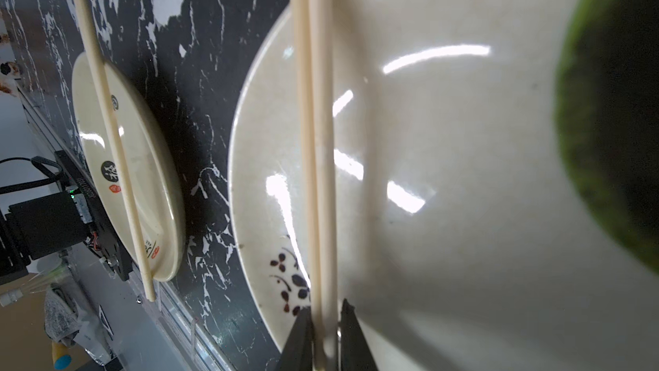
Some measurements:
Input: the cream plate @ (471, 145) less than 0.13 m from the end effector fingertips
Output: Yes
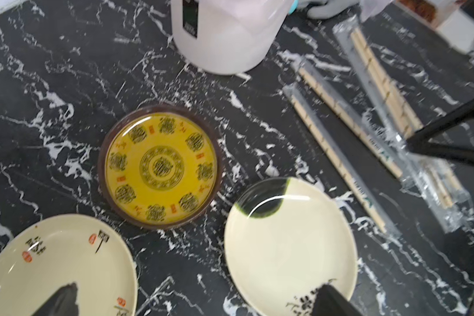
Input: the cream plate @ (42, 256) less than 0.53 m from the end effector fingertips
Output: Yes
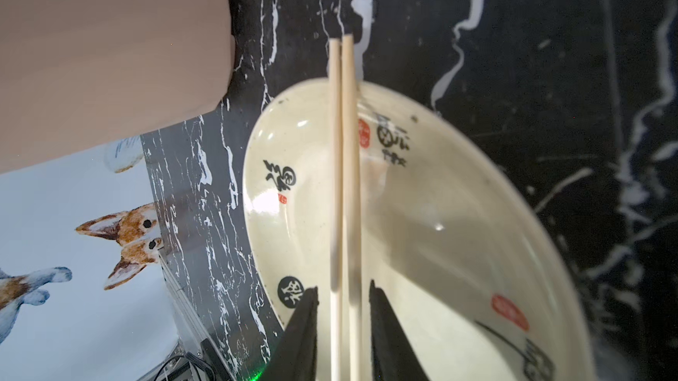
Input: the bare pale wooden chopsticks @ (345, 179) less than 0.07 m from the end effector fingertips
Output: Yes
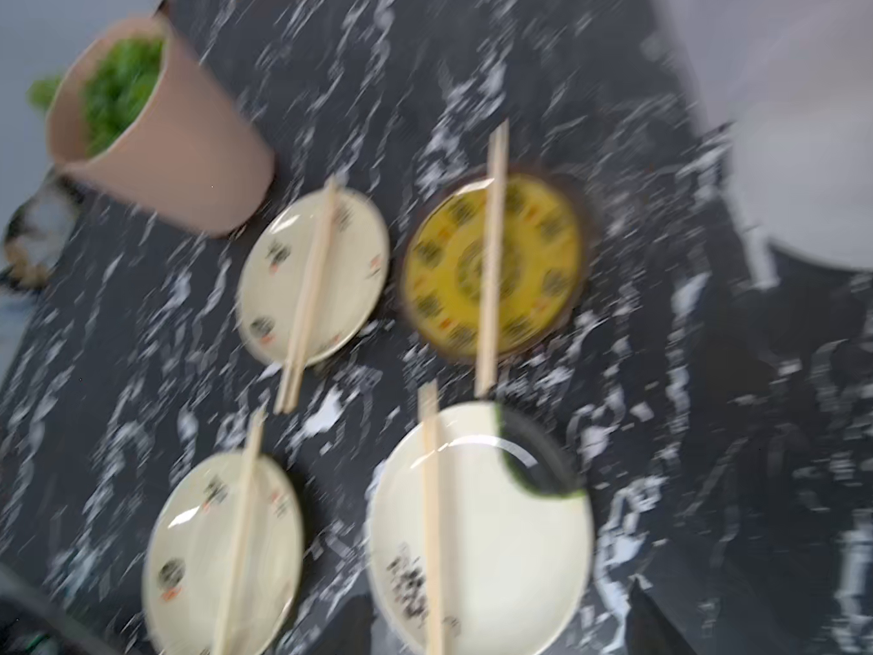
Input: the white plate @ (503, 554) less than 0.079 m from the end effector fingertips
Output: No
